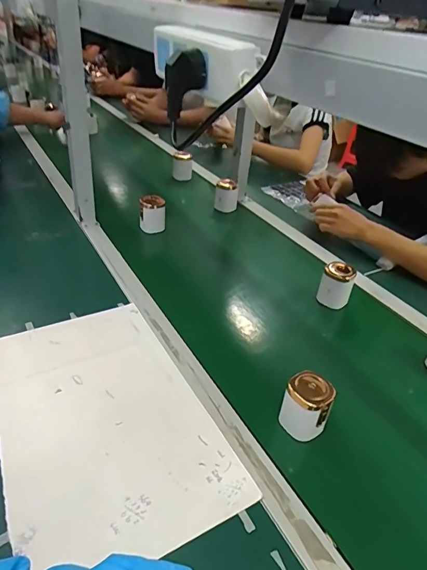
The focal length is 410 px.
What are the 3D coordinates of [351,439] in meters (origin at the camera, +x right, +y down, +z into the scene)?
(0.268, 0.298, 0.799)

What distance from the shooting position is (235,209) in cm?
113.8

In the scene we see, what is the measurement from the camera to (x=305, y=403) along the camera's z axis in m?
0.524

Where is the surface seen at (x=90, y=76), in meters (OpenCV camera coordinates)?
(-0.740, -1.253, 2.491)

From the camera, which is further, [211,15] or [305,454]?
[305,454]

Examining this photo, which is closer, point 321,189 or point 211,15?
point 211,15

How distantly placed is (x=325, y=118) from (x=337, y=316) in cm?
91.0

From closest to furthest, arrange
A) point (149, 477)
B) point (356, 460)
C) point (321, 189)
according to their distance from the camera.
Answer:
point (149, 477) → point (356, 460) → point (321, 189)

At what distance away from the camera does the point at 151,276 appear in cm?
123.6

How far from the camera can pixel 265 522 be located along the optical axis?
0.453m

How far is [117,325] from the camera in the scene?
0.690 m

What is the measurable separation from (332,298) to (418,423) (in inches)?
10.59

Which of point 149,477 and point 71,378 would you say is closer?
point 149,477

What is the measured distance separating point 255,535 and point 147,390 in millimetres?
247

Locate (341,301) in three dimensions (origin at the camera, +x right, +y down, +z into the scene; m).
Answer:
(0.248, 0.033, 0.802)

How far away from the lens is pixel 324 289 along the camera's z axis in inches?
31.23

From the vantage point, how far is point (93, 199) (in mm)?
1034

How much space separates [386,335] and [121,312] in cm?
48.7

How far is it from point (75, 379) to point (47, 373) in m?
0.049

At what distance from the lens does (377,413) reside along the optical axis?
2.557 ft

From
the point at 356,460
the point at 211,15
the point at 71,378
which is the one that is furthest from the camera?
the point at 356,460

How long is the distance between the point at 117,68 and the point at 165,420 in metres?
2.437

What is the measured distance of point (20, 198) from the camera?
1137 mm
